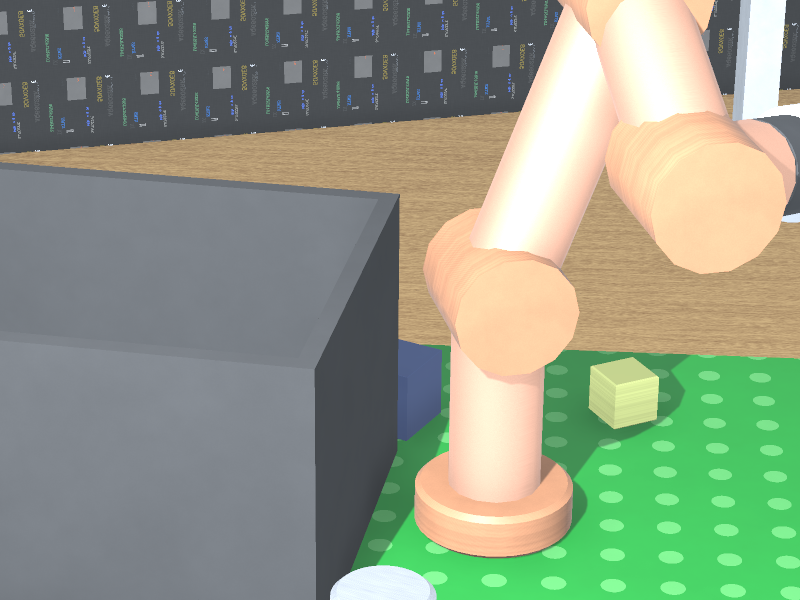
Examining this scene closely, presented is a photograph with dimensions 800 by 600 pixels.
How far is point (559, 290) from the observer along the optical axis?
5.546 ft

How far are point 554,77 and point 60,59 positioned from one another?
3401 millimetres

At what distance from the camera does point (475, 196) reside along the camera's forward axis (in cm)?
481.8

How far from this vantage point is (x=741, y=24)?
16.123 feet

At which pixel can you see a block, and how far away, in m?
(623,393), 1.937 m

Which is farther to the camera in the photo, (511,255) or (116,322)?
(116,322)

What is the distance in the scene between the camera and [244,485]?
5.243 feet

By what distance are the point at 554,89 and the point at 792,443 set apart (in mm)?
429

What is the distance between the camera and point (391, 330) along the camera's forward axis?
1835 mm

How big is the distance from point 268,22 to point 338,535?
342.7 cm

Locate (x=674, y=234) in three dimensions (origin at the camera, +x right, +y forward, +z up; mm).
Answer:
(173, 1524, 41)

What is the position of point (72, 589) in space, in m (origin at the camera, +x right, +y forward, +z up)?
(-0.224, 1.658, -0.198)

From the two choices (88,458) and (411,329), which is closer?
(88,458)

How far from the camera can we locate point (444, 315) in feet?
5.662

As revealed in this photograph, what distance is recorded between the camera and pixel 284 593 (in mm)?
1628

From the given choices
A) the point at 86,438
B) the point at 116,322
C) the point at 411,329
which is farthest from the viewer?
the point at 411,329

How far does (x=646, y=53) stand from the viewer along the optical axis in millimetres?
1584

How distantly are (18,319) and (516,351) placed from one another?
1.430 feet
